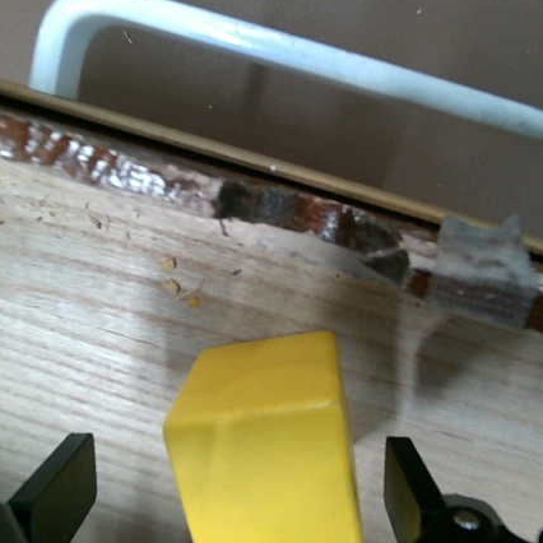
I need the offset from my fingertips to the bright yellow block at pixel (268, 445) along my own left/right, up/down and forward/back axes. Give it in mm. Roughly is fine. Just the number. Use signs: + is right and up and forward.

+8, +17, -33

